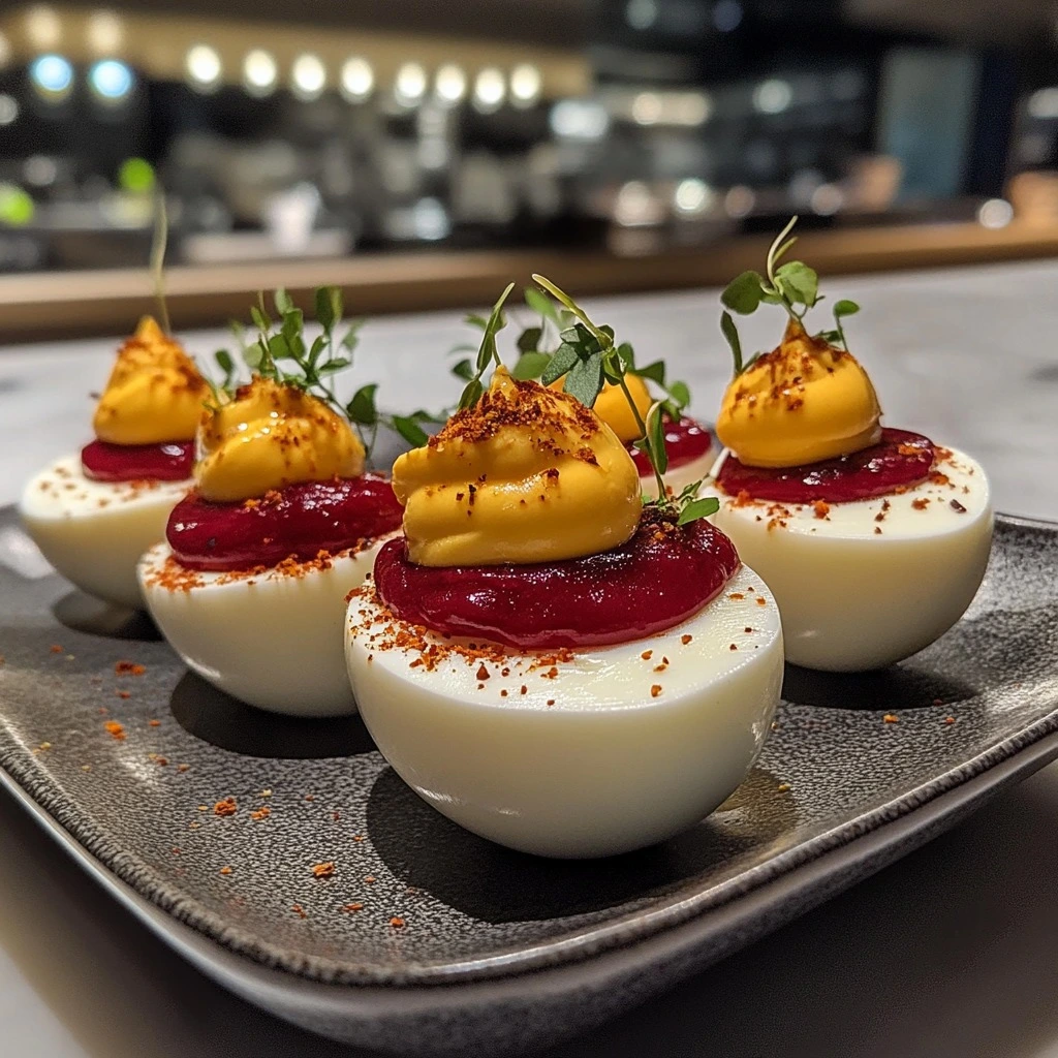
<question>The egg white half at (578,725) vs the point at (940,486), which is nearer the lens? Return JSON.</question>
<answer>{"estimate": "egg white half at (578,725)"}</answer>
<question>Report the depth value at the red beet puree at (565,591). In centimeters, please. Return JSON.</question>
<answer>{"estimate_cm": 18.3}</answer>
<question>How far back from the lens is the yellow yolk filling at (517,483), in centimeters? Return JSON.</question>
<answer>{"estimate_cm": 18.8}</answer>
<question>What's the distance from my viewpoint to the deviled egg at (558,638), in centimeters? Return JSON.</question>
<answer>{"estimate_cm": 18.2}</answer>
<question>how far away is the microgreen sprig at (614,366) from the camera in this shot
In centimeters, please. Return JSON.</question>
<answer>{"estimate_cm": 19.8}</answer>
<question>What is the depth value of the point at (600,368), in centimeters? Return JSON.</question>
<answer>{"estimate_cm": 20.1}</answer>
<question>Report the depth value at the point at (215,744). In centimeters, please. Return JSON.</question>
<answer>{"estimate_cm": 22.4}</answer>
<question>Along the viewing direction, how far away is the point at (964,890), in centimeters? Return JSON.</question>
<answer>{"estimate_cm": 18.4}</answer>
